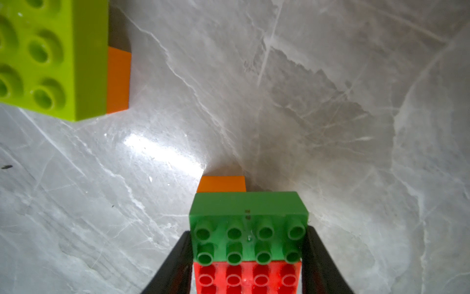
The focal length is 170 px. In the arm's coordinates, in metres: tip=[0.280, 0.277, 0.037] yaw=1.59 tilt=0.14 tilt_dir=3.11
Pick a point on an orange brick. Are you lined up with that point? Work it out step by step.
Orange brick: pixel (221, 184)
Spot straight below the gripper: (235, 240)
Gap right in the picture ≈ -0.009 m
Gap up in the picture ≈ 0.019 m
Picture right, in the arm's axes = (cos(yaw), sin(yaw)) = (cos(1.59), sin(1.59)) = (-0.019, 1.000)
Picture up, in the arm's axes = (-sin(yaw), cos(yaw)) = (-1.000, -0.019)
Move = gap right × picture right + gap up × picture up = -0.009 × (-0.019, 1.000) + 0.019 × (-1.000, -0.019) = (-0.019, -0.009) m
Target = tip + move = (0.280, 0.277) + (-0.019, -0.009) = (0.261, 0.268) m
Distance to move = √((-0.019)² + (-0.009)²) = 0.021 m
Lined up (within 0.02 m)? 0.021 ≥ 0.02, so no
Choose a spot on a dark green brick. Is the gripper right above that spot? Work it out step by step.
Dark green brick: pixel (244, 209)
Spot straight below the gripper: (235, 240)
Gap right in the picture ≈ 0.005 m
Gap up in the picture ≈ 0.020 m
Picture right, in the arm's axes = (cos(yaw), sin(yaw)) = (cos(1.59), sin(1.59)) = (-0.019, 1.000)
Picture up, in the arm's axes = (-sin(yaw), cos(yaw)) = (-1.000, -0.019)
Move = gap right × picture right + gap up × picture up = 0.005 × (-0.019, 1.000) + 0.020 × (-1.000, -0.019) = (-0.020, 0.005) m
Target = tip + move = (0.280, 0.277) + (-0.020, 0.005) = (0.260, 0.282) m
Distance to move = √((-0.020)² + 0.005²) = 0.021 m
Lined up (within 0.02 m)? 0.021 ≥ 0.02, so no
